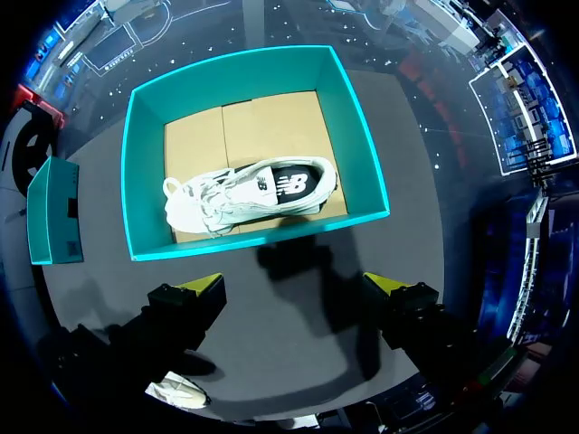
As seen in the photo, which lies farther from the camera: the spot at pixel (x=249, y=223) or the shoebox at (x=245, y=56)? the spot at pixel (x=249, y=223)
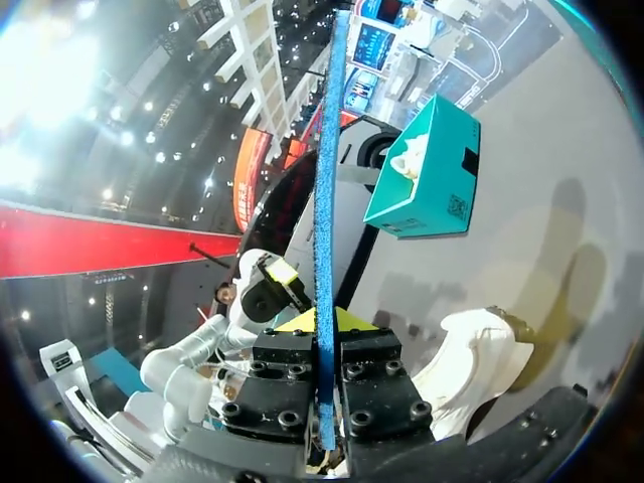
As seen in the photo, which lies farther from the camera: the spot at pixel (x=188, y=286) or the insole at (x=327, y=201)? the spot at pixel (x=188, y=286)
